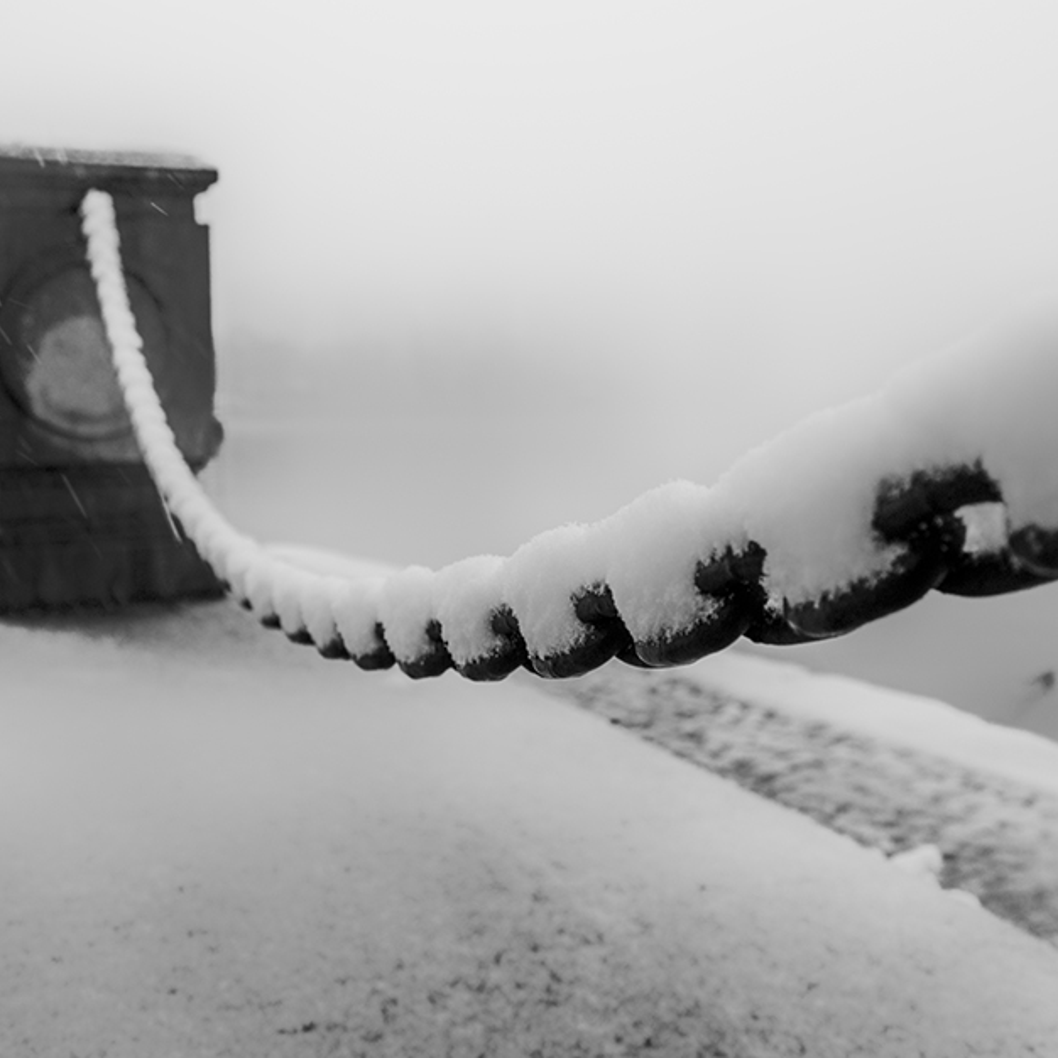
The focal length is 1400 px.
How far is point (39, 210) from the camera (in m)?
2.711
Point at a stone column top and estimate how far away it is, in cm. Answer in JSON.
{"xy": [68, 173], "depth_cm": 269.0}
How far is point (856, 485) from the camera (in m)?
1.018
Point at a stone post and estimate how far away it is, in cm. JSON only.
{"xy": [68, 377], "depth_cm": 272.8}
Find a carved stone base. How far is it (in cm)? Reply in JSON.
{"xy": [68, 543], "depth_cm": 274.5}
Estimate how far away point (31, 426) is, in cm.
270.4
